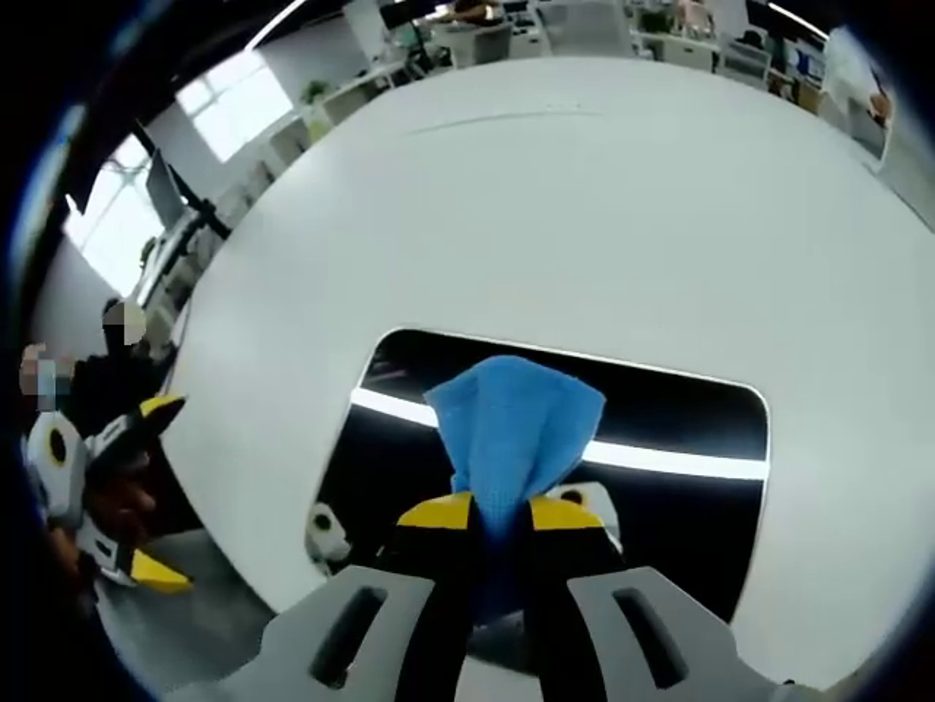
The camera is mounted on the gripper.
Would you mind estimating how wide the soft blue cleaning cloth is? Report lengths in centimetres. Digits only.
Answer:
5.6
